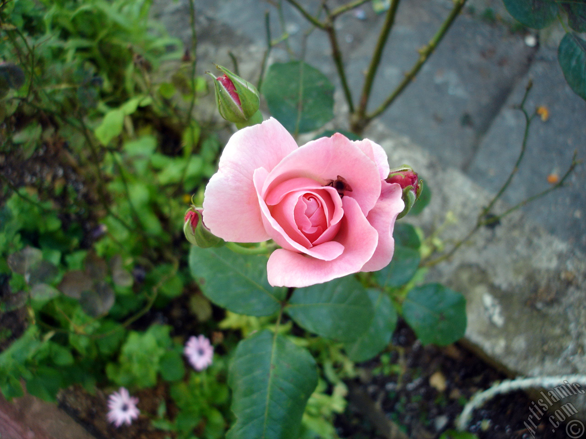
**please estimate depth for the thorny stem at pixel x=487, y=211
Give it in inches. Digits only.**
13.6

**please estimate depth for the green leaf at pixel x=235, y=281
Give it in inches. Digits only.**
9.9

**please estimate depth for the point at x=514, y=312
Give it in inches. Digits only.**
14.1

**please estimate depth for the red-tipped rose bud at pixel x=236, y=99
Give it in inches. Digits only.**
7.6

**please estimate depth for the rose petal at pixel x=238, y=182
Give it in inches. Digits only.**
6.7

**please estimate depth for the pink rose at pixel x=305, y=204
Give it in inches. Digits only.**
6.6

